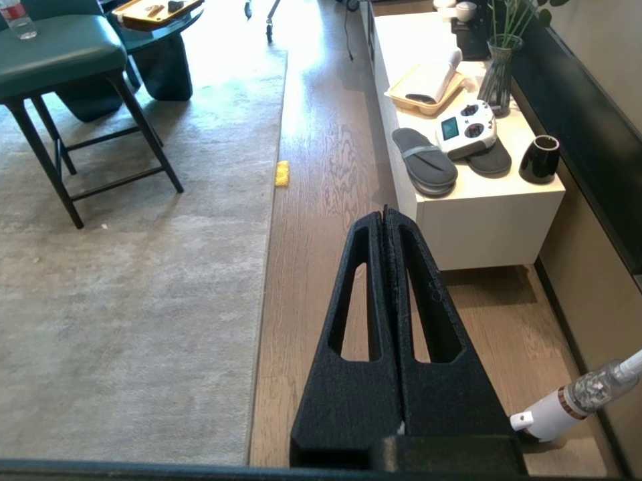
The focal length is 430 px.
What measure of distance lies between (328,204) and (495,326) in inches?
29.93

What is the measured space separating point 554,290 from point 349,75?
1.612 metres

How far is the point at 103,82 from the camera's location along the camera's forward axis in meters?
2.140

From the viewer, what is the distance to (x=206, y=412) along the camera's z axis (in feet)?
3.796

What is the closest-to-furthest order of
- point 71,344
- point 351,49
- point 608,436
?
point 608,436 → point 71,344 → point 351,49

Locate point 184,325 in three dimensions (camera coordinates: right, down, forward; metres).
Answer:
(-0.424, 0.262, 1.351)

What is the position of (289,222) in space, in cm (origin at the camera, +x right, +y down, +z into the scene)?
(-11.8, -7.0, 161.3)

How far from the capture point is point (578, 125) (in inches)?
42.70

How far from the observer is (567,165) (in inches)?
44.97

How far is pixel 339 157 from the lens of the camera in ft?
6.088

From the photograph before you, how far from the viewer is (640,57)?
2.767 ft

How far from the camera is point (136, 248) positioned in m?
1.586

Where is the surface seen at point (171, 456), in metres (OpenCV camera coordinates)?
(-0.383, 0.553, 1.106)

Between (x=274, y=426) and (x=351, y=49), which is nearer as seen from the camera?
(x=274, y=426)

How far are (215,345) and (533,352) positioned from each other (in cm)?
93.3

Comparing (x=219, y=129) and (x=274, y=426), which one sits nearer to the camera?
(x=274, y=426)

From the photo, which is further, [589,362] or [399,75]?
[399,75]

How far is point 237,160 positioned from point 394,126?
78.6 cm

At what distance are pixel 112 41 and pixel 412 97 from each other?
0.946 meters

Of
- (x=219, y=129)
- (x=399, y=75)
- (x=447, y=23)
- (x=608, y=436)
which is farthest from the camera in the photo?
(x=219, y=129)

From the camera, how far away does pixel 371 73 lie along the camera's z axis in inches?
92.43

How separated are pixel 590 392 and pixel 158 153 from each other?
5.090ft

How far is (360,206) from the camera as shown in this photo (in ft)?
5.434
